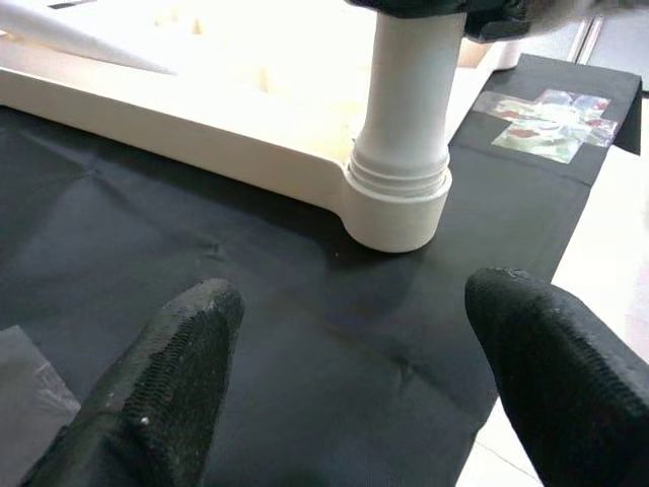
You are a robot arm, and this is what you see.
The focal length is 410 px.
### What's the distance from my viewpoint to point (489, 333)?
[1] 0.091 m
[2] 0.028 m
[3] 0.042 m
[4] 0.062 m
1

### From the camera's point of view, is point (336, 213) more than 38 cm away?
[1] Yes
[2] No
2

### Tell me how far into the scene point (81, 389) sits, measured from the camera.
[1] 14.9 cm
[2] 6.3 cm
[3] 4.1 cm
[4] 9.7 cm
1

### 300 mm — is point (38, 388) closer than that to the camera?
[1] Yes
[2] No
1

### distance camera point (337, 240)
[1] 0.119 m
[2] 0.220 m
2

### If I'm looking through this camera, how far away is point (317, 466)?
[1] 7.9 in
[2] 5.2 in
2

